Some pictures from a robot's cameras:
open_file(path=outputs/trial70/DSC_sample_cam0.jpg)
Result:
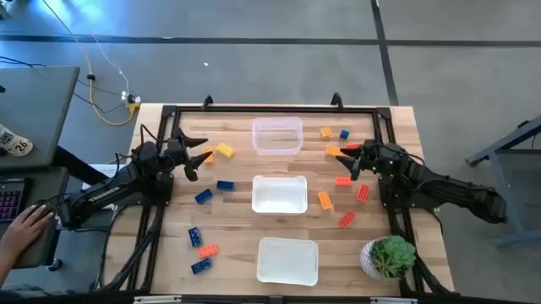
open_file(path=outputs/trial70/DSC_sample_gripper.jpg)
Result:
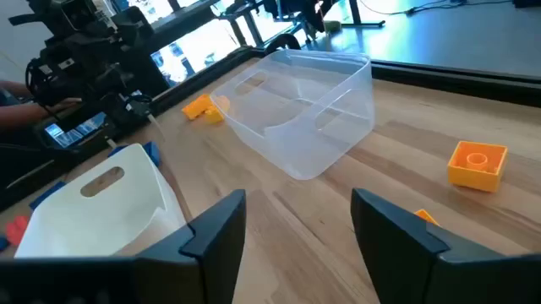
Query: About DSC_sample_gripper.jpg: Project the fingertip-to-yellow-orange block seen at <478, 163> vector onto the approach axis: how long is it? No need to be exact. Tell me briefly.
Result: Approx. 10 cm.
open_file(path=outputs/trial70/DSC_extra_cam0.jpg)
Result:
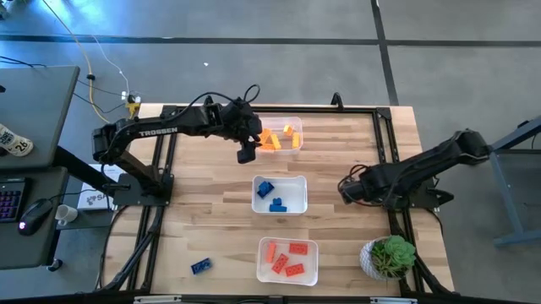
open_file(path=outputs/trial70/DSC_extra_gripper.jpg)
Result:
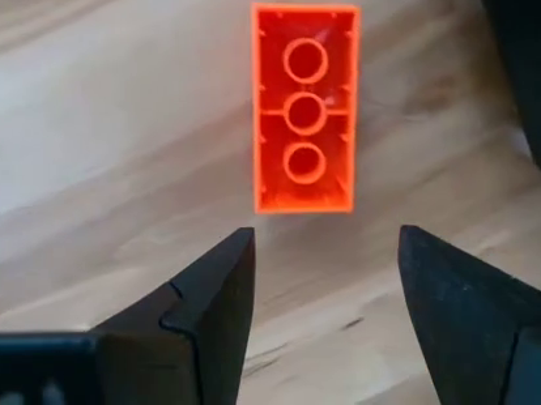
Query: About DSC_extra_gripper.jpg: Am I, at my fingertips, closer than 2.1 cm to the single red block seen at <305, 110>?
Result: No
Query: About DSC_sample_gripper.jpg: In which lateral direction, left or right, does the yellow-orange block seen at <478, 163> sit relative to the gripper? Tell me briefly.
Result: Right, that's it.
